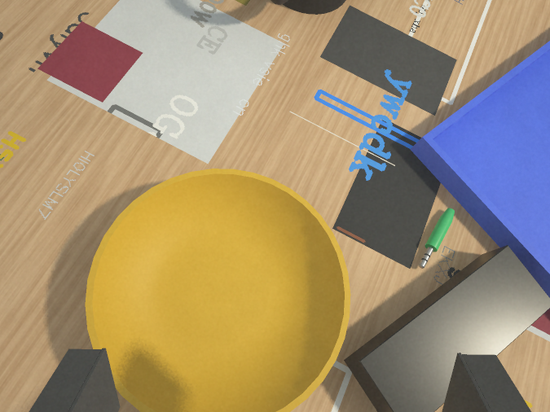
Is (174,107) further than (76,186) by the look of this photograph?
Yes

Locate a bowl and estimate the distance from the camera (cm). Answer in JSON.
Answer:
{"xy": [218, 300], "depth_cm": 20.8}

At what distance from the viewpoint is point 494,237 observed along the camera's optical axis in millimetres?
249

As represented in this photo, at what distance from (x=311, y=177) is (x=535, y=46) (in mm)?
221

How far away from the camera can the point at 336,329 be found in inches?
7.64

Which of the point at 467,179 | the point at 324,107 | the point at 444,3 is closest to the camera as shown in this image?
the point at 467,179

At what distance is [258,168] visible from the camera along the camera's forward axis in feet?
0.80

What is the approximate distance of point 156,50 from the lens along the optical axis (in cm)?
25.9

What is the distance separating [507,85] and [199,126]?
22.2 cm

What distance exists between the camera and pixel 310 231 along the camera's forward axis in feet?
0.70

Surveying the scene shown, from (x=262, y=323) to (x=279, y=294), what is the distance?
17mm

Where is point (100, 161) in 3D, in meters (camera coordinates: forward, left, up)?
(0.228, 0.098, 0.025)

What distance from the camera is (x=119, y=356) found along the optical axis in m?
0.18

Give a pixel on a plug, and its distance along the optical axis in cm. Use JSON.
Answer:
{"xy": [437, 235], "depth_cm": 23.8}

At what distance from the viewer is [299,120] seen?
0.26 metres

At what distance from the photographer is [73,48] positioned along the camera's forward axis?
0.25m

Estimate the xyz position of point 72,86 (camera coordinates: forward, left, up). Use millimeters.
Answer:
(241, 121, 71)

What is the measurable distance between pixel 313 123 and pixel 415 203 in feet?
0.27

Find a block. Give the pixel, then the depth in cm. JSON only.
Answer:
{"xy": [444, 329], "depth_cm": 20.2}

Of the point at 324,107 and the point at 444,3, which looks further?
the point at 444,3
